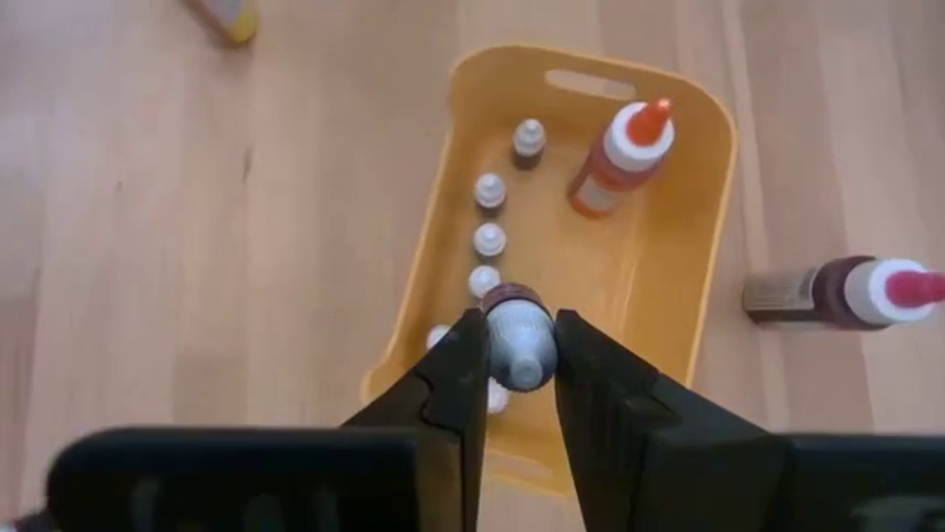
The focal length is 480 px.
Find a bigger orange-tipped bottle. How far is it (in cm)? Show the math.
Pixel: (631, 147)
Edge pixels: (600, 137), (650, 176)
Size in pixels = √((650 - 600)² + (176 - 137)²) = 63 px
Physical size ≈ 2.9 cm
Distance from the camera = focal length × physical size / size in pixels = 480 × 2.9 / 63 = 22.1 cm
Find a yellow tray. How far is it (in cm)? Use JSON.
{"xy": [617, 266], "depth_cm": 29.7}
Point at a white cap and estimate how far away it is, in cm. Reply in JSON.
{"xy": [490, 235], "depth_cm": 26.2}
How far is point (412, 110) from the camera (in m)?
0.319
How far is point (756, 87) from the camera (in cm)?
31.0
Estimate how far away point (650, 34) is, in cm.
31.8
